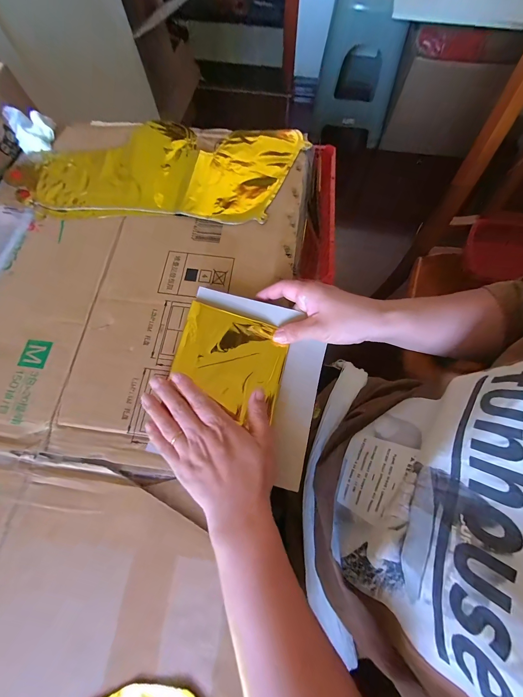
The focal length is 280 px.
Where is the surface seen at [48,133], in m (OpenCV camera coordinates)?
(-0.341, -0.346, 0.445)

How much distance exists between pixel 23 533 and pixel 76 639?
108mm

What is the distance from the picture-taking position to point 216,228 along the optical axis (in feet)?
1.275

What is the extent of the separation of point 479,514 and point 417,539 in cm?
4.6

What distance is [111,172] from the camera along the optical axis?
428 millimetres

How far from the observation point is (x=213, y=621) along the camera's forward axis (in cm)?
24.8

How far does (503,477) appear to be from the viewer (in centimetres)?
17.5

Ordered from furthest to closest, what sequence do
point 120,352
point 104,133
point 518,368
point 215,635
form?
point 104,133, point 120,352, point 215,635, point 518,368

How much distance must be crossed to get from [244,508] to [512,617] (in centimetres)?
16.7

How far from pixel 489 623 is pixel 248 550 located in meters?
0.152

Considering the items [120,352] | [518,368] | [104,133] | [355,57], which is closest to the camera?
[518,368]

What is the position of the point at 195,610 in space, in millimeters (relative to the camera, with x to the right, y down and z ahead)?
(-59, 237, 250)

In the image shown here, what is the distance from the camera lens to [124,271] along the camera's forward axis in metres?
0.366

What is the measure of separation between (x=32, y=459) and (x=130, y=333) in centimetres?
16.6

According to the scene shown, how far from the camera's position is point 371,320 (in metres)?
0.284

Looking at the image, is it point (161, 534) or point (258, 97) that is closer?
point (161, 534)

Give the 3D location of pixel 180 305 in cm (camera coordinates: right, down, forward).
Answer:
(-10.2, -5.4, 34.9)

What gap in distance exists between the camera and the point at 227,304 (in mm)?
328

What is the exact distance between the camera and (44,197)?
1.353 feet

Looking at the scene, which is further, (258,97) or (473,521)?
(258,97)

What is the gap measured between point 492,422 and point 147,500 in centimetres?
30.6

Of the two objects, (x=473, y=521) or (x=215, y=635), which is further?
(x=215, y=635)

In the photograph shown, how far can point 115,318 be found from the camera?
13.61 inches
